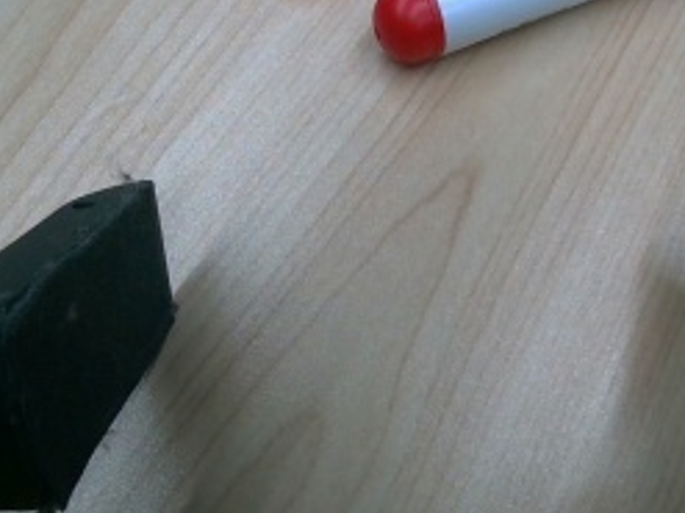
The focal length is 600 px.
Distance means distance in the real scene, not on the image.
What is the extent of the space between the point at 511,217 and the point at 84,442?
7.2 centimetres

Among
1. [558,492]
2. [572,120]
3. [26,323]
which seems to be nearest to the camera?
[26,323]

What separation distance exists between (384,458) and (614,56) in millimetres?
87

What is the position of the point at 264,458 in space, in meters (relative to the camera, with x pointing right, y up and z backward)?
(-0.011, -0.030, -0.092)

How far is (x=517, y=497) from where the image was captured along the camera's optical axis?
0.087m

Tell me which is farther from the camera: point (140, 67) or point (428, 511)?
point (140, 67)

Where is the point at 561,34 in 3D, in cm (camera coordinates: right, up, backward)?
(4.4, 4.4, -11.5)

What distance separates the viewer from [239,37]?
12.0 cm

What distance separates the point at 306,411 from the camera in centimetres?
9.4

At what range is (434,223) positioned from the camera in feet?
0.338

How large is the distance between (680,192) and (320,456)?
76 millimetres

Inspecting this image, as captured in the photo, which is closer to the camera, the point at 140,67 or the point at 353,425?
the point at 353,425

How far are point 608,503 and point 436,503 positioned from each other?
0.025 metres

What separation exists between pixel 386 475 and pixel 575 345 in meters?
0.036

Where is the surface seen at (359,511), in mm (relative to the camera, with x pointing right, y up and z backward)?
(3, -37, -88)

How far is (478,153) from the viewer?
107 mm

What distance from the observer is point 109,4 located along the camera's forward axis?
0.125 metres

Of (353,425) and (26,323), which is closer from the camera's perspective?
(26,323)

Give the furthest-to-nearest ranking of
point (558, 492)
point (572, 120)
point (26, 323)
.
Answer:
1. point (572, 120)
2. point (558, 492)
3. point (26, 323)

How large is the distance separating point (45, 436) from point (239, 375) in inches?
1.46

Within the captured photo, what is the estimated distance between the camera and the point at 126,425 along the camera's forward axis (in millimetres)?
95

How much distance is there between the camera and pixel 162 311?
0.094m

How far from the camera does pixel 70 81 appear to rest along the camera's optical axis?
0.118 metres
